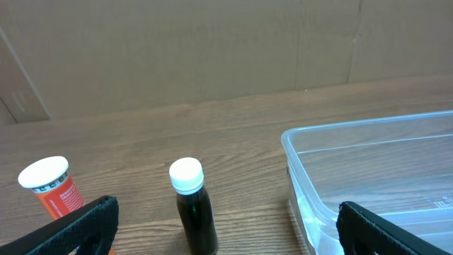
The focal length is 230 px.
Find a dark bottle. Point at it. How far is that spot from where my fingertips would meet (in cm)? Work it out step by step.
Where the fingertips would meet: at (225, 209), depth ≈ 9.5 cm
Dark bottle: at (186, 170), depth ≈ 20.7 cm
Ahead = object depth - fingertip depth = 20.7 - 9.5 = 11.2 cm
Right of the fingertips ≈ -3.6 cm
Down from the fingertips ≈ 0.5 cm
Straight-line distance = √(ahead² + right² + down²) = √(11.2² + (-3.6)² + 0.5²) = 11.8 cm
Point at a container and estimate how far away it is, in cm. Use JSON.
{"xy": [375, 163], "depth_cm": 30.0}
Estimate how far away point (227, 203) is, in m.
0.311
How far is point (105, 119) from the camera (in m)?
0.586
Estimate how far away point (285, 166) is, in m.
0.366
